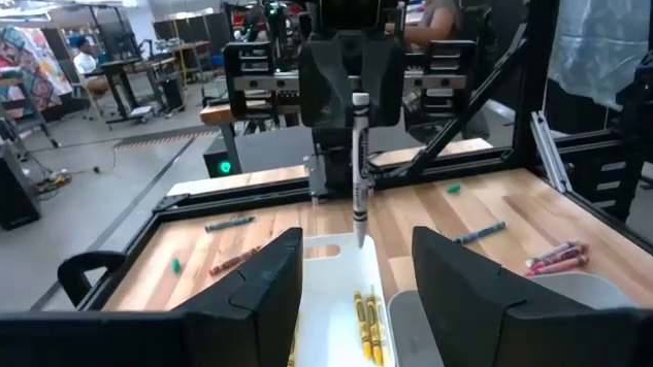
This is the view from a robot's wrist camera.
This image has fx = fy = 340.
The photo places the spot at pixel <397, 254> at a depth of 0.5 metres.
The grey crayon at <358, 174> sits 0.2 metres from the camera.
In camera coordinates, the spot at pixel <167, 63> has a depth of 5.1 metres.
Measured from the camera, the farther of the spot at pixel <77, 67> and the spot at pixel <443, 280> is the spot at pixel <77, 67>.
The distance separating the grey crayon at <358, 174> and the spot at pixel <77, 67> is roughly 6.0 metres.
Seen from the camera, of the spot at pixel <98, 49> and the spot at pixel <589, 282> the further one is the spot at pixel <98, 49>.
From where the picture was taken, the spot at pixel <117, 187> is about 3.2 metres away.
